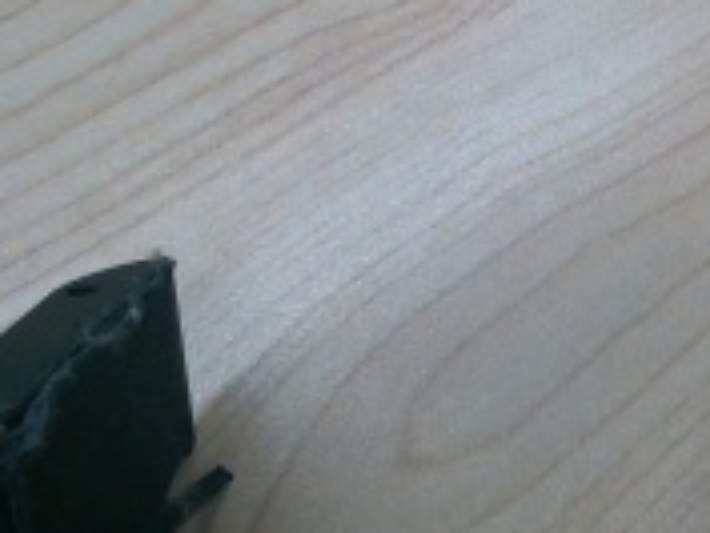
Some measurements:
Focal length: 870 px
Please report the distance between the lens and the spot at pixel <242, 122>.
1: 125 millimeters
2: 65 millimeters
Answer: 1: 125 millimeters
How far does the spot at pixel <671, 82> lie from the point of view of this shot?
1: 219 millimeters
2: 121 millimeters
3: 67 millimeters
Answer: 2: 121 millimeters
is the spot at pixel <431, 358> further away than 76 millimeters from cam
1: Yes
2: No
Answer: 1: Yes
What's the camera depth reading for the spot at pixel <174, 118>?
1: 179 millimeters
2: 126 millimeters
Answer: 2: 126 millimeters
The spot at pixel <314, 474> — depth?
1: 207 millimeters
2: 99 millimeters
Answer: 2: 99 millimeters
